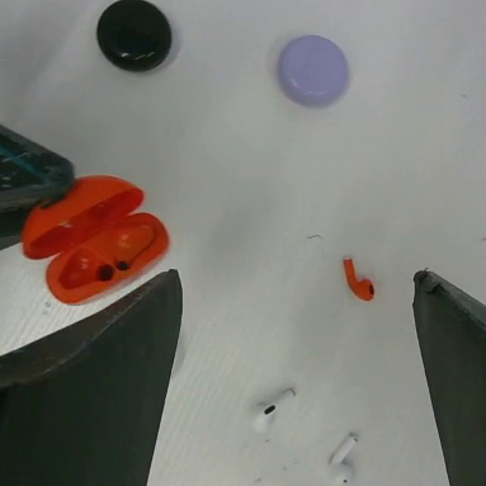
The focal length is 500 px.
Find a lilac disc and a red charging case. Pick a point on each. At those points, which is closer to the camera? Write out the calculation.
Lilac disc: at (312, 67), depth ≈ 33.7 cm
Red charging case: at (104, 243), depth ≈ 18.2 cm
Depths: 18.2 < 33.7
Closer: red charging case
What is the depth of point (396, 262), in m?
0.35
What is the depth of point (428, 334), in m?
0.13
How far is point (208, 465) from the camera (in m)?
0.31
